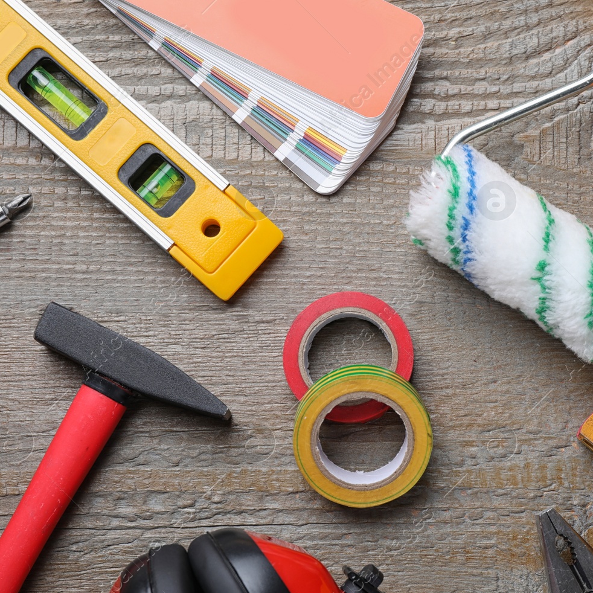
**Question:** Give an estimate of the distance between the hammer head seen at 123,360 and the green and yellow tape roll seen at 377,477. I need it in millimeters. Number only.
**Answer:** 121

**Question:** Wider than 100 millimetres? I mean the red insulation tape roll seen at 342,312. Answer yes or no.
**Answer:** no

**Question:** Depth of the hammer head seen at 123,360 from the viewer (millimeters)? Number only.
**Answer:** 365

**Question:** Could a parallel gripper set to 130 millimetres close around the green and yellow tape roll seen at 377,477? Answer yes or no.
**Answer:** yes

**Question:** How far are the red insulation tape roll seen at 342,312 and the metal roller handle frame seen at 549,96 from each other (millimeters)? Number only.
**Answer:** 135

**Question:** Measure longest side of the hammer head seen at 123,360. I need it in millimeters. Number only.
**Answer:** 91

